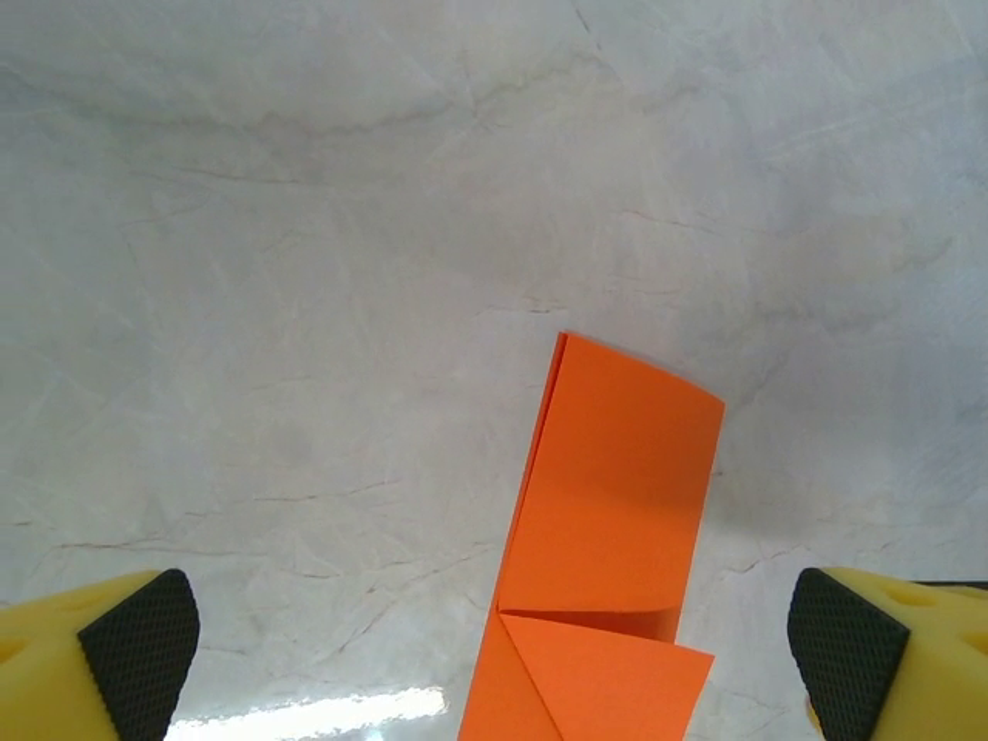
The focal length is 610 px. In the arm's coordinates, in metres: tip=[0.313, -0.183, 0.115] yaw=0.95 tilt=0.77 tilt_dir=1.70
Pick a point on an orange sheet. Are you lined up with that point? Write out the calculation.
Orange sheet: pixel (581, 663)
Going straight down, the gripper lands at: (290, 507)
Error right in the image ≈ 0.111 m
Error up in the image ≈ -0.072 m
Image right, in the arm's axes = (cos(yaw), sin(yaw)) = (cos(0.95), sin(0.95)) = (0.582, 0.813)
Image up, in the arm's axes = (-sin(yaw), cos(yaw)) = (-0.813, 0.582)
Move = error right * image right + error up * image up = 0.111 * (0.582, 0.813) + (-0.072) * (-0.813, 0.582) = (0.123, 0.048) m
Goal = tip + move = (0.313, -0.183) + (0.123, 0.048) = (0.436, -0.135) m
Length of the move = sqrt(0.123^2 + 0.048^2) = 0.132 m
Lined up (within 0.02 m)? 0.132 >= 0.02, so no
